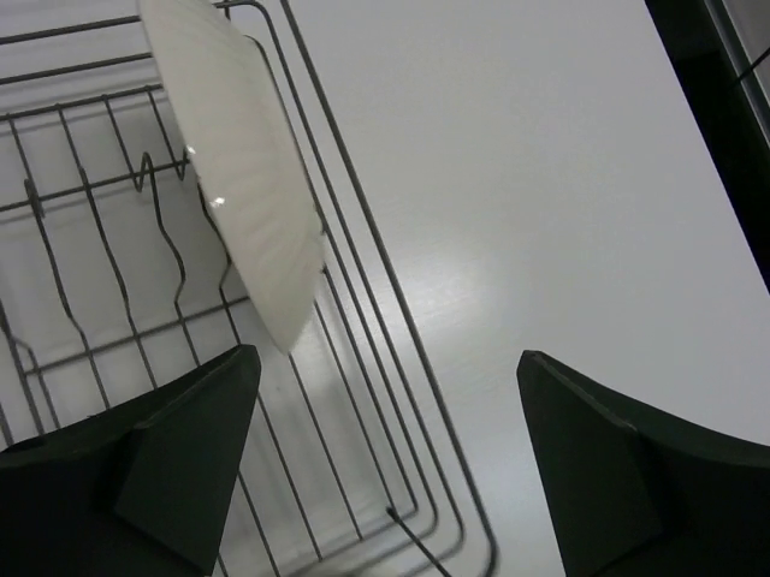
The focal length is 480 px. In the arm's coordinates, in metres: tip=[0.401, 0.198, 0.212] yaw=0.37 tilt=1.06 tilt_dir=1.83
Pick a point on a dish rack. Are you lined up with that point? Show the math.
Dish rack: pixel (122, 289)
Spot straight below the gripper: (330, 377)
Gap right in the picture ≈ -0.152 m
Gap up in the picture ≈ 0.062 m
Picture right, in the arm's axes = (cos(yaw), sin(yaw)) = (cos(0.37), sin(0.37)) = (0.932, 0.362)
Picture up, in the arm's axes = (-sin(yaw), cos(yaw)) = (-0.362, 0.932)
Move = gap right · picture right + gap up · picture up = -0.152 · (0.932, 0.362) + 0.062 · (-0.362, 0.932) = (-0.164, 0.003) m
Goal = tip + move = (0.401, 0.198) + (-0.164, 0.003) = (0.237, 0.201) m
Distance to move = √((-0.164)² + 0.003²) = 0.164 m
Lined up (within 0.02 m)? 0.164 ≥ 0.02, so no
